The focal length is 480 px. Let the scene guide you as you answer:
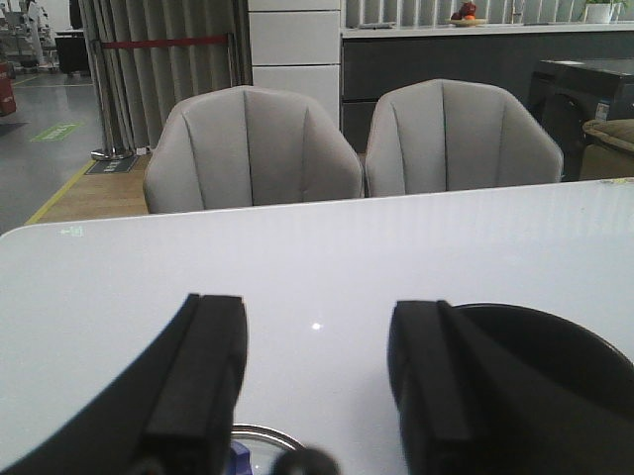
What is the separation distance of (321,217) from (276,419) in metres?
0.459

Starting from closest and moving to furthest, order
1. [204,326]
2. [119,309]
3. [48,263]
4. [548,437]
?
[548,437]
[204,326]
[119,309]
[48,263]

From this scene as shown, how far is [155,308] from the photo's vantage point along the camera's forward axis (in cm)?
60.6

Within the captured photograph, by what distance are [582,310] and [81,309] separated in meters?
0.612

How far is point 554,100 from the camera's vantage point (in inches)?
85.48

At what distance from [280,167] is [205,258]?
0.489 metres

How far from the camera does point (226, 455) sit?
0.306 feet

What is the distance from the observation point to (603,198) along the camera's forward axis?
0.913 m

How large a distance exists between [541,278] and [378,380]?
308mm

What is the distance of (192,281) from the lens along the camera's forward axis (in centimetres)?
66.4

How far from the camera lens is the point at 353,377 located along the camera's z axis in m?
0.484

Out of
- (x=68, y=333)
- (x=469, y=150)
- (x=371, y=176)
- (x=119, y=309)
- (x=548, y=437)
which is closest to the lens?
(x=548, y=437)

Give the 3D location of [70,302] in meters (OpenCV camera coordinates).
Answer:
(-0.314, 0.111, 0.623)

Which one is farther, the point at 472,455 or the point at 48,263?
the point at 48,263

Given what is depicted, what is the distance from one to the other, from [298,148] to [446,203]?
406mm

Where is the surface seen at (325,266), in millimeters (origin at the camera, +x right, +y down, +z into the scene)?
(11, 74, 696)

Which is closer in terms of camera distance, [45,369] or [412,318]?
[412,318]

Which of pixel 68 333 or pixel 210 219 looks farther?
pixel 210 219

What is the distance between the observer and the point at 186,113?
111.1 cm

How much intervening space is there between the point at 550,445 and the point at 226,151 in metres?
1.123

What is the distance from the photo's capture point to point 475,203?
2.954ft

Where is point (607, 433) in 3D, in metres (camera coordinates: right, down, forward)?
(0.040, 0.030, 0.068)

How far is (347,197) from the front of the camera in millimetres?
1122
